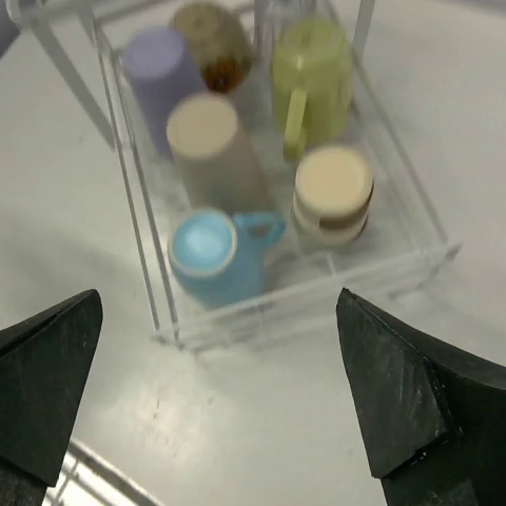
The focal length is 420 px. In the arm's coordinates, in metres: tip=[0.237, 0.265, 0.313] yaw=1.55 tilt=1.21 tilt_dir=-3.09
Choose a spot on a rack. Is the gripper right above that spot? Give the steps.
Rack: at (403, 248)
Where the gripper would land: (285, 361)
Offset right in the image: about 0.134 m
Offset up in the image: about 0.120 m
Image right, in the arm's axes = (cos(yaw), sin(yaw)) = (cos(1.55), sin(1.55)) = (0.021, 1.000)
Image up, in the arm's axes = (-sin(yaw), cos(yaw)) = (-1.000, 0.021)
Move = offset right * image right + offset up * image up = 0.134 * (0.021, 1.000) + 0.120 * (-1.000, 0.021) = (-0.117, 0.137) m
New position = tip + move = (0.237, 0.265) + (-0.117, 0.137) = (0.120, 0.402) m
Distance to move = sqrt((-0.117)^2 + 0.137^2) = 0.180 m
Lined up (within 0.02 m)? 0.180 >= 0.02, so no
